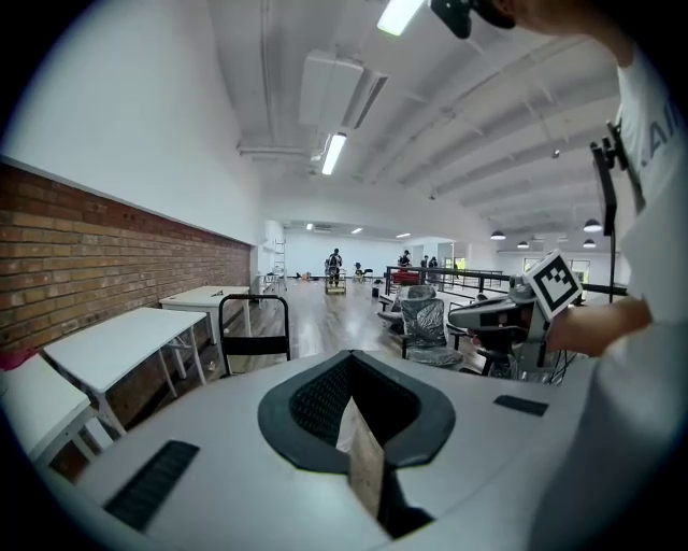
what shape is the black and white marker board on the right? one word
Square
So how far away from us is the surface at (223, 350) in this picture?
About 0.95m
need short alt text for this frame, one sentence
Fisheye wrist-camera view of a large white room with tables along the left and a person's arm on the right.
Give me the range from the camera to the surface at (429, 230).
About 4.65m
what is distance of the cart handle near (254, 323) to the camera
About 2.49m
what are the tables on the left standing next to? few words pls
A brick wall
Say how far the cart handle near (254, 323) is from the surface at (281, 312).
About 0.71m
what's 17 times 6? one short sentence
17 times 6 is 102.
